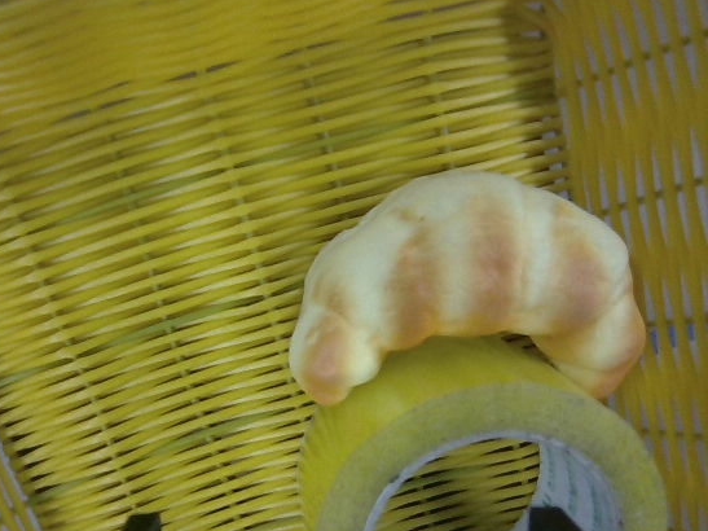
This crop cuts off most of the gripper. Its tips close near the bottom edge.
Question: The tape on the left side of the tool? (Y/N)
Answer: N

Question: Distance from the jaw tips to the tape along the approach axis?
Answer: 0.010 m

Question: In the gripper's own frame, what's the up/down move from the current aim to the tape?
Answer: up 0.032 m

